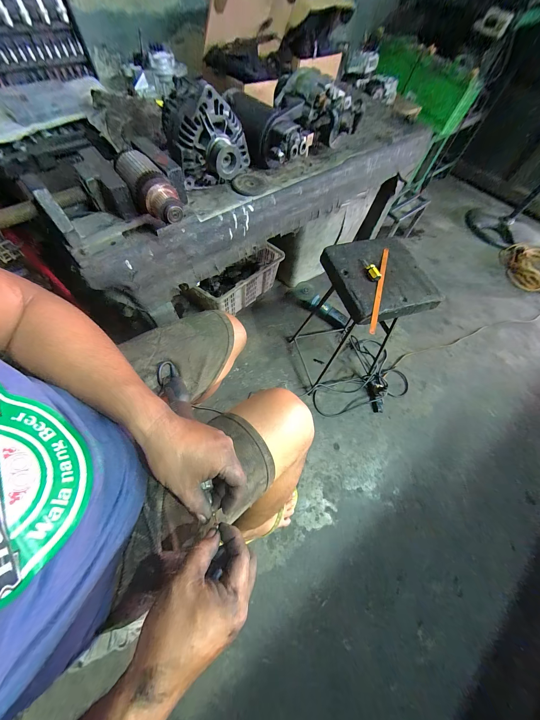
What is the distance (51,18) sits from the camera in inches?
23.28

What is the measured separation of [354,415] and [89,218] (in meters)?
0.945

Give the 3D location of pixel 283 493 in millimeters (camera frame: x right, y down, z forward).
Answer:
(25, 249, 454)

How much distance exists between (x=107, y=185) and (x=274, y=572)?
1017mm

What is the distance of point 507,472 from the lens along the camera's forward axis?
2.927ft

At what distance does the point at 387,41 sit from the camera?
1.227 meters

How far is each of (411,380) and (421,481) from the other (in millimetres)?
394

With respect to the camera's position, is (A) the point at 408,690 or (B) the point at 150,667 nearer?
(B) the point at 150,667

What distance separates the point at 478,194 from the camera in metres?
1.741

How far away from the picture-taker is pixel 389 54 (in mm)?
1325

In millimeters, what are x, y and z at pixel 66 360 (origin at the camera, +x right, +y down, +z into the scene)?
(-249, 1, 296)

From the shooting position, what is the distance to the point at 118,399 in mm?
289

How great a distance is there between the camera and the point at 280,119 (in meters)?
0.574

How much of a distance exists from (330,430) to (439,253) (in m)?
1.289

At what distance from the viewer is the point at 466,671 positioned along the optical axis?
2.187 feet

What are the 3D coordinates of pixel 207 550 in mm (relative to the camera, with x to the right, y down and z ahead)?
(-68, 207, 263)

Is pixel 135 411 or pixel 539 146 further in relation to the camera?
pixel 539 146

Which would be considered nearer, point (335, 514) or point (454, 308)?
point (335, 514)

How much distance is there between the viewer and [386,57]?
4.441 ft

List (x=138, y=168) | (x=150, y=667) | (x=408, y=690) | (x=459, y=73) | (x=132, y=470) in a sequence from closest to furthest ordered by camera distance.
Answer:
1. (x=150, y=667)
2. (x=132, y=470)
3. (x=138, y=168)
4. (x=408, y=690)
5. (x=459, y=73)

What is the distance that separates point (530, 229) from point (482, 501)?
173.6 centimetres

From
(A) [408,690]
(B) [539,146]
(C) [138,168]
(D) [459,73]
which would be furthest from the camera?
(B) [539,146]

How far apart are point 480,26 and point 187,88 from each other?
144.4 centimetres
